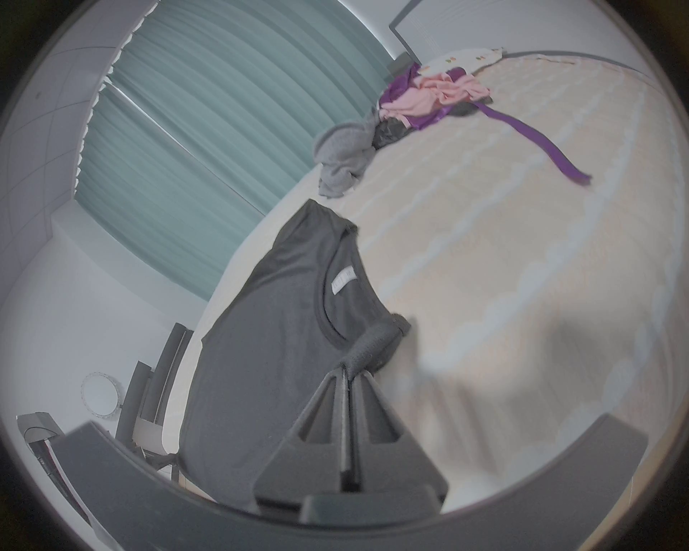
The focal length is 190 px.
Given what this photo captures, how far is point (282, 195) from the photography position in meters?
1.540

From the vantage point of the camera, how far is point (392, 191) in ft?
0.818

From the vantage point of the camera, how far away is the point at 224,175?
1325mm

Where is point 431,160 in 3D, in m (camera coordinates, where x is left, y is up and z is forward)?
(-0.126, 0.165, 0.227)

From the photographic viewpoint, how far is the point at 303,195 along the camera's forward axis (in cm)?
67.9

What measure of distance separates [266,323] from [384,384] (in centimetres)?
21.7

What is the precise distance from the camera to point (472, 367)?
0.280ft

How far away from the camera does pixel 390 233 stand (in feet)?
0.660

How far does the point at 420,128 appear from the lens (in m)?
0.322

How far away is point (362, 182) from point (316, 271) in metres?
0.218

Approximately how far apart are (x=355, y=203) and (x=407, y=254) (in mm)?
177

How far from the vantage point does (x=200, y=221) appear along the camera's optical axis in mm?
1552

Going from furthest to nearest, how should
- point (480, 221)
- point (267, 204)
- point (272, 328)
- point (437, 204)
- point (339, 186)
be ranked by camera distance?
point (267, 204)
point (339, 186)
point (272, 328)
point (437, 204)
point (480, 221)

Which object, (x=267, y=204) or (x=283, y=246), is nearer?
(x=283, y=246)

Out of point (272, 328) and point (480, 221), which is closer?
point (480, 221)

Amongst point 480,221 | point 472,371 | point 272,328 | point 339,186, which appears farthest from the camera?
point 339,186

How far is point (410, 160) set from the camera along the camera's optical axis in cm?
26.8

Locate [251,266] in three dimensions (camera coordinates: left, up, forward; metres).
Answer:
(0.304, 0.030, 0.573)

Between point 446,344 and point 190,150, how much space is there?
202.8 centimetres

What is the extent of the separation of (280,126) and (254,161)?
1.184 feet

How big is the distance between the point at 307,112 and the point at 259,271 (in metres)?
1.450

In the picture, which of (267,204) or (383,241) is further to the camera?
(267,204)

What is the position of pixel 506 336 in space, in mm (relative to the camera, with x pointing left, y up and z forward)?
(-90, -34, 80)
